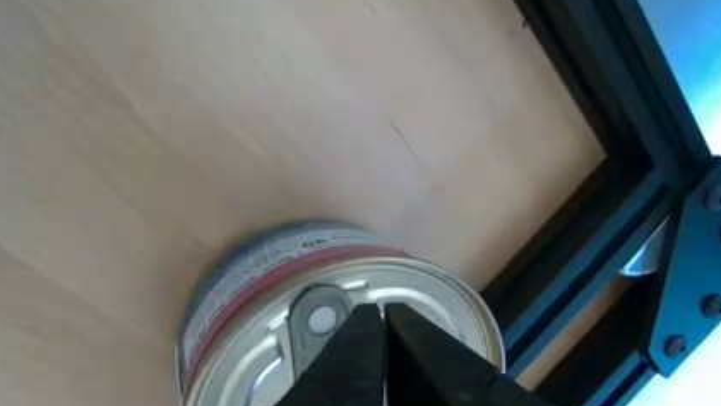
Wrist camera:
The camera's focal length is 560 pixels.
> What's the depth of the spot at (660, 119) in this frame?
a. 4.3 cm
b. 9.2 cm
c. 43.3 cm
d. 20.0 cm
d. 20.0 cm
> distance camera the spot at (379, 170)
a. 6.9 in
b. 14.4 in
a. 6.9 in
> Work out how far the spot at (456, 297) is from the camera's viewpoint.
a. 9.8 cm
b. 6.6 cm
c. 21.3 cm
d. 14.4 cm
d. 14.4 cm
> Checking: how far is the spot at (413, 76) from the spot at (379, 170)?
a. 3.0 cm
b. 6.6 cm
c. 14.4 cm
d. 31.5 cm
a. 3.0 cm
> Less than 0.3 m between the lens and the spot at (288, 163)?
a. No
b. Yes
b. Yes
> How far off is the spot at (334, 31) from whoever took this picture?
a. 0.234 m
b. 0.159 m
b. 0.159 m
